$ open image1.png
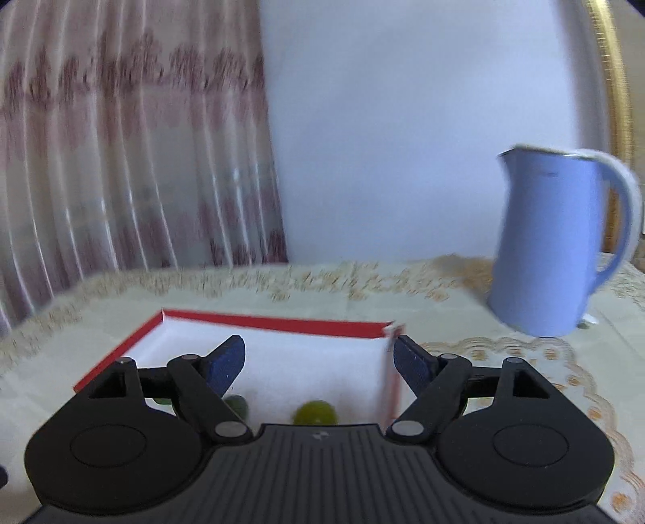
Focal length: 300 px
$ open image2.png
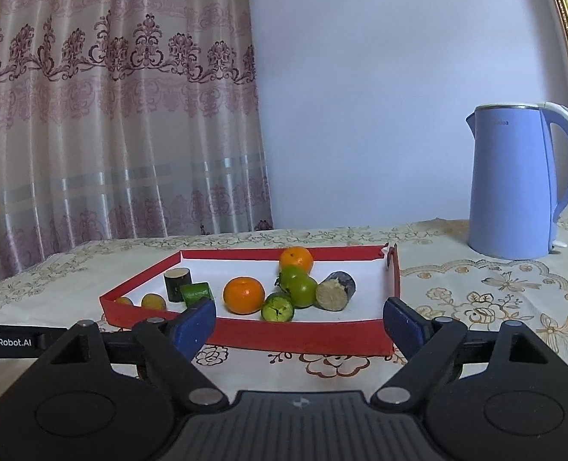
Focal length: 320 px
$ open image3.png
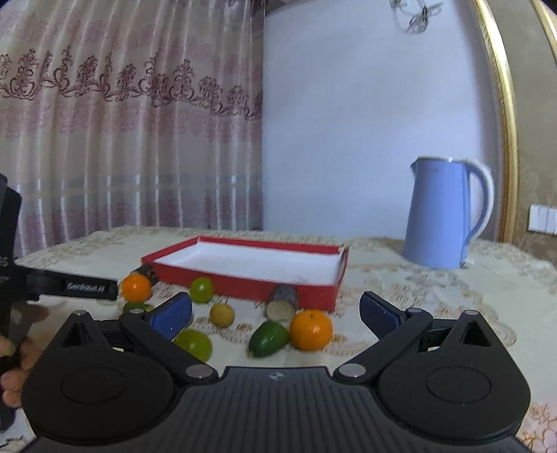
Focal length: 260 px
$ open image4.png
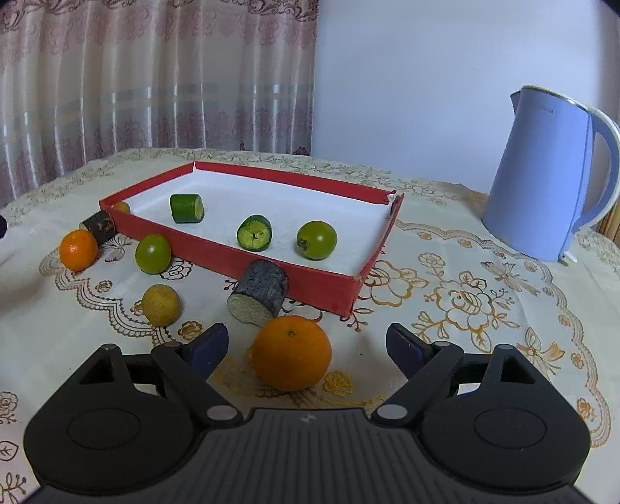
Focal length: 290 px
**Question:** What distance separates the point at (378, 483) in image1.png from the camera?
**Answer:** 0.041 metres.

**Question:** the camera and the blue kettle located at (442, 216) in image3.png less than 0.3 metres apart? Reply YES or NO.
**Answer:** NO.

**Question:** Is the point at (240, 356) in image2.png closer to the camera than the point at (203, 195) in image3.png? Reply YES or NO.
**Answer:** YES.

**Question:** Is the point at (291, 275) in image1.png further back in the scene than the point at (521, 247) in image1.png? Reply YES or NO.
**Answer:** YES.

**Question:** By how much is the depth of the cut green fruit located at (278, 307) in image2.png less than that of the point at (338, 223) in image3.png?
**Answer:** 0.935 metres.

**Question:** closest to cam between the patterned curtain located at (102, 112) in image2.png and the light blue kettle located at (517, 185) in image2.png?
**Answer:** The light blue kettle.

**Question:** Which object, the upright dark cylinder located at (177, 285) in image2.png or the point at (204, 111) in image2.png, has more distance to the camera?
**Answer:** The point at (204, 111) in image2.png.

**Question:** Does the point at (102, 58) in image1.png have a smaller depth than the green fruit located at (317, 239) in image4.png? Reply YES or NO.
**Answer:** NO.

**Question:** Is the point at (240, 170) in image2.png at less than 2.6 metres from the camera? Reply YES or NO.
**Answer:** YES.

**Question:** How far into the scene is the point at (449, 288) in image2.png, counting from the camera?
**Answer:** 0.335 metres.

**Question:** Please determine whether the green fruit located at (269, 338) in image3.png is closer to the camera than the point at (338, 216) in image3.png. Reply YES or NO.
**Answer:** YES.

